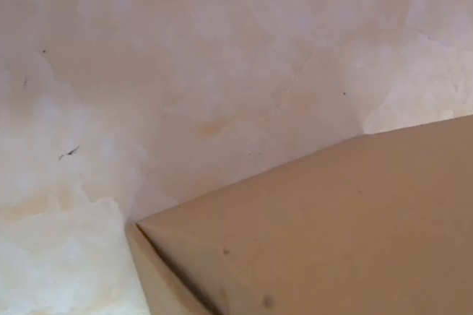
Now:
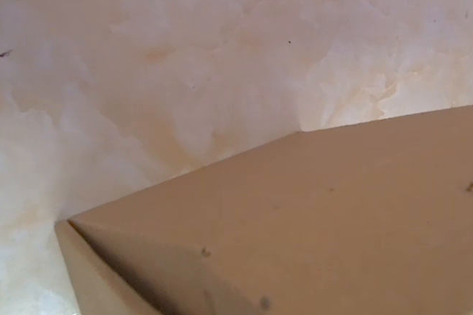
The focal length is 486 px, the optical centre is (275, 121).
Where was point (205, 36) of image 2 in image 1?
[257, 103]
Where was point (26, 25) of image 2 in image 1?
[89, 122]
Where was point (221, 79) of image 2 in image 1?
[276, 143]
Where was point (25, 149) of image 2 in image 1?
[97, 236]
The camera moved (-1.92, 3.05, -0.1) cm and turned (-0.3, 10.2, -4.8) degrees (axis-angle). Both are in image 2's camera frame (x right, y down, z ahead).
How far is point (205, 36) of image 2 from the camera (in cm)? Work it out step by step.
Same point in image 1: (257, 103)
Lens distortion: small, but non-square pixels can throw off triangulation
Depth ≈ 27.4 cm
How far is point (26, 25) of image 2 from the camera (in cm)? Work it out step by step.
Same point in image 1: (89, 122)
Lens distortion: small, but non-square pixels can throw off triangulation
Depth ≈ 22.0 cm
